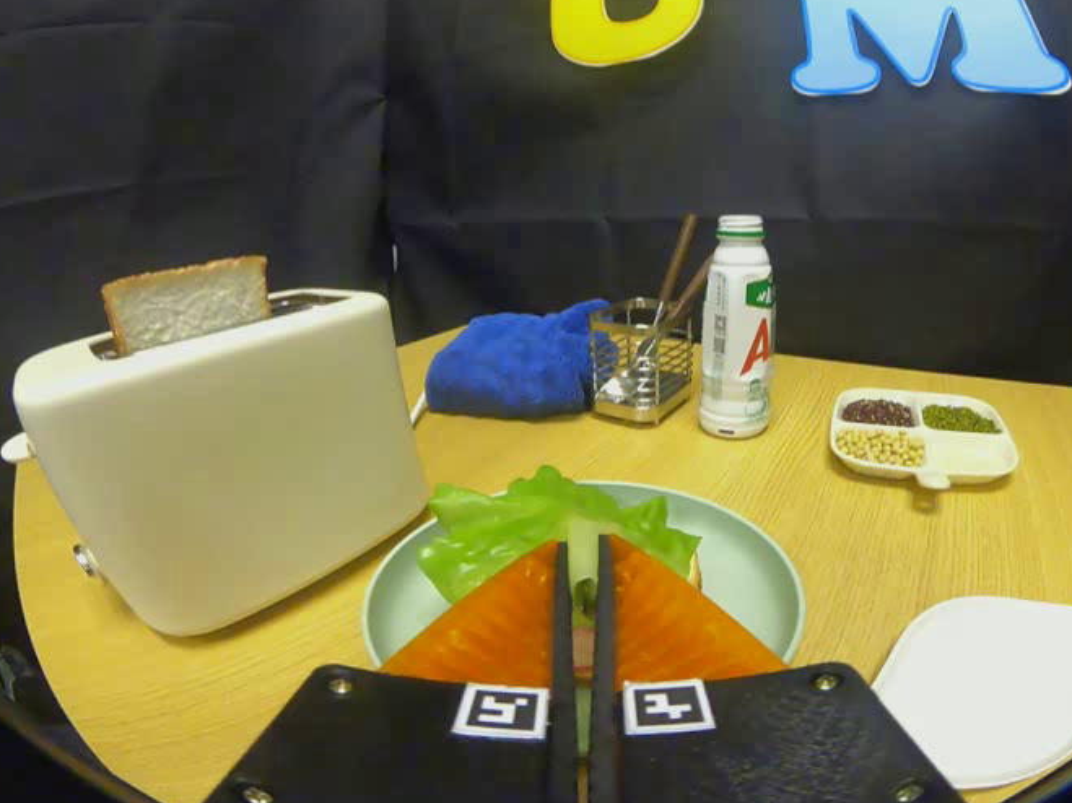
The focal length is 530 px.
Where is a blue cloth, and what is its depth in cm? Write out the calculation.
Position in the image: (516, 361)
Edges: (425, 379), (591, 355)
Size in the image = √((591 - 425)² + (379 - 355)²) = 168 px
Real size ≈ 16.5 cm
Depth = focal length · real size / size in the image = 530 · 16.5 / 168 = 52.1 cm
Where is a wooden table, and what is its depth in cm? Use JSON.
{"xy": [880, 543], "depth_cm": 27.9}
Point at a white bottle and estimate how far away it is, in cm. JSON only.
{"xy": [739, 330], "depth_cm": 42.2}
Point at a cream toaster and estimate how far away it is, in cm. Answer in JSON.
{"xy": [231, 468], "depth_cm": 20.8}
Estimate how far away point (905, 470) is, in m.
0.339
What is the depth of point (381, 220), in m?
1.093
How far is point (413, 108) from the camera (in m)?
0.966
